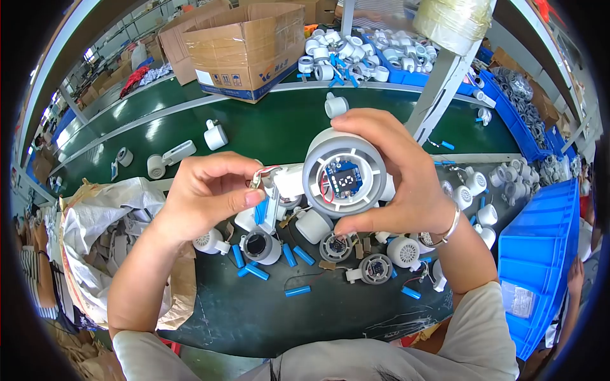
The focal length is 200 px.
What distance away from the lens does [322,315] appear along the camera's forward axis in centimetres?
32.6

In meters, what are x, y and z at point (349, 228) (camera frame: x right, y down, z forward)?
(0.029, 0.032, 0.137)

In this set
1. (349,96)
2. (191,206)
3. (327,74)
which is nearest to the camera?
(191,206)

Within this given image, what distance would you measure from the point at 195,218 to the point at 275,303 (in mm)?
290

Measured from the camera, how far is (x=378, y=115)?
13.9 cm

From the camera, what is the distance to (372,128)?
0.125 metres

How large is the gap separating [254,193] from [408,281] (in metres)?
0.369

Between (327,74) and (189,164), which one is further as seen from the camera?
(327,74)

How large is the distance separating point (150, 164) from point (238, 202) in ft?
1.632

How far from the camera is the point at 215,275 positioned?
356mm

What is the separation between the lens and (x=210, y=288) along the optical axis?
0.342 metres

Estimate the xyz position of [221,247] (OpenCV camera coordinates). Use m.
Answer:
(-0.181, 0.128, 0.356)

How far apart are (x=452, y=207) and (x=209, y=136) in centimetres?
53.6

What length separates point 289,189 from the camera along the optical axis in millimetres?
163

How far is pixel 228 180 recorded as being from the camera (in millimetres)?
191

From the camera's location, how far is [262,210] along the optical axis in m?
0.236

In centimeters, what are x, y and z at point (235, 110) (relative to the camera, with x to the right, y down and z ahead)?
(-27.6, -27.6, 65.6)

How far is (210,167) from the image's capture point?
14.7 cm

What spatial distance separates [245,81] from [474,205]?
2.648 feet

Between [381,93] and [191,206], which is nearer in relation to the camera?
[191,206]

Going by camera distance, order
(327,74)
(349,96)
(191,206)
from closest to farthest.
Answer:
(191,206) < (327,74) < (349,96)

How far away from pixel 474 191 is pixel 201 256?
28.27 inches

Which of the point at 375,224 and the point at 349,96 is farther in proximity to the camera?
the point at 349,96
